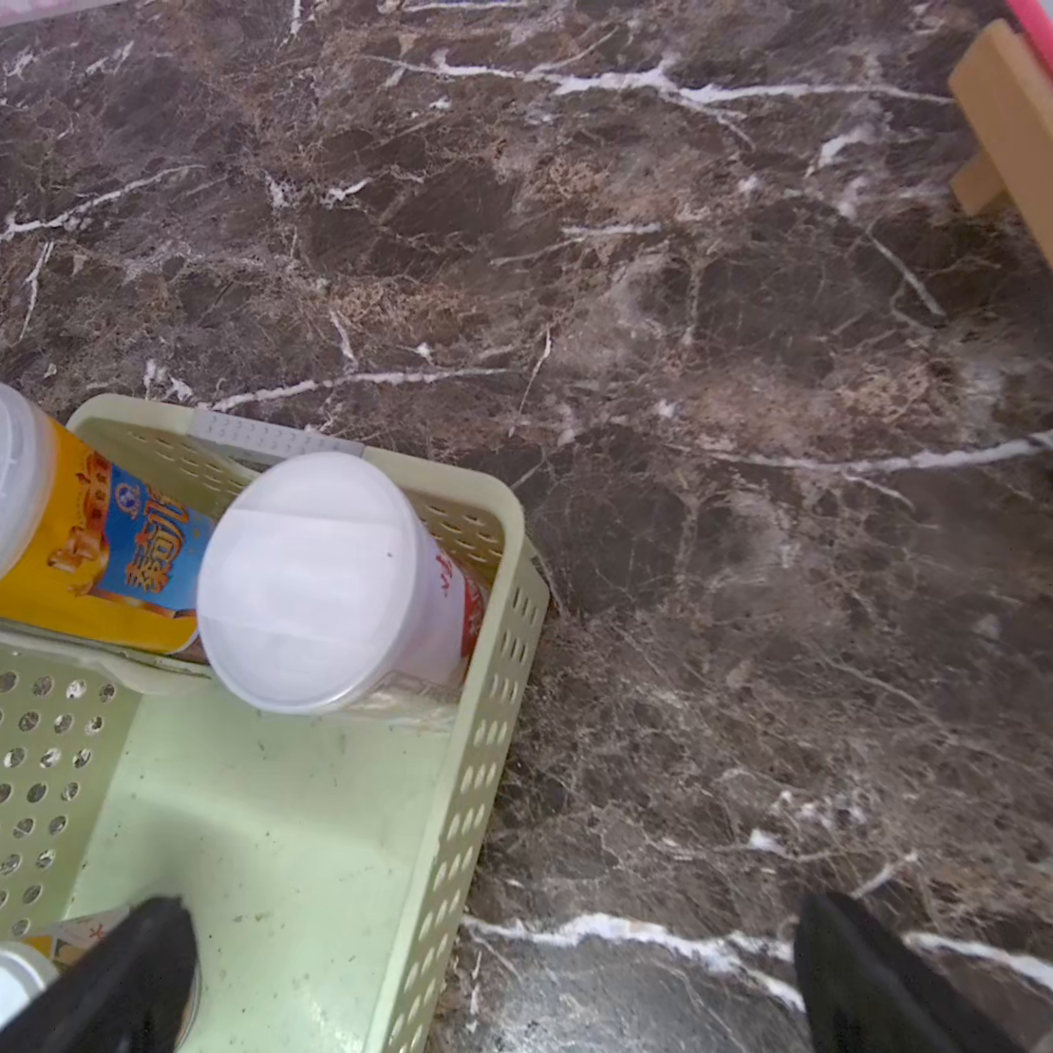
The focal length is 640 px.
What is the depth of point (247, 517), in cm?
17.6
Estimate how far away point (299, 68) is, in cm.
40.2
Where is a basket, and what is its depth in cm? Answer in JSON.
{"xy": [109, 785], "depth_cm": 31.3}
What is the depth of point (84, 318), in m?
0.411
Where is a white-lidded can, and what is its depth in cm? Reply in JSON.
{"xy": [344, 611], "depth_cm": 16.1}
